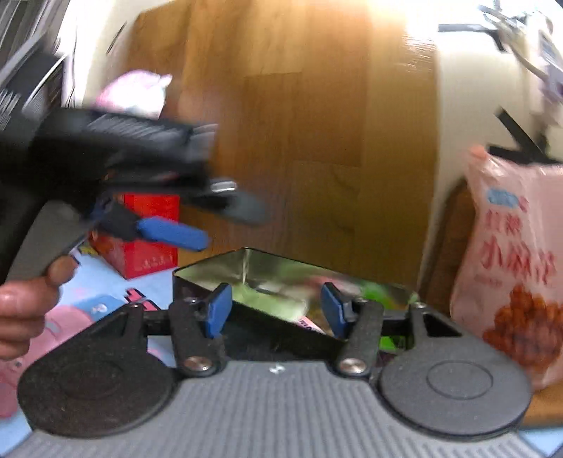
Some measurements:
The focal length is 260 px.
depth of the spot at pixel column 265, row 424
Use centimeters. The spot at pixel column 265, row 424 sits about 3.9 centimeters away.
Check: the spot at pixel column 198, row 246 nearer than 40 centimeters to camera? yes
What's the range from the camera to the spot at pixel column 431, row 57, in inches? Approximately 8.8 inches.
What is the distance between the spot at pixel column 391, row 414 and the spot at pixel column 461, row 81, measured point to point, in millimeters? Approximately 352 millimeters.
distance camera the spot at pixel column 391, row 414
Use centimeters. That's 3.8 centimeters.
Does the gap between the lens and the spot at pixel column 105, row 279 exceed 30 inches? no
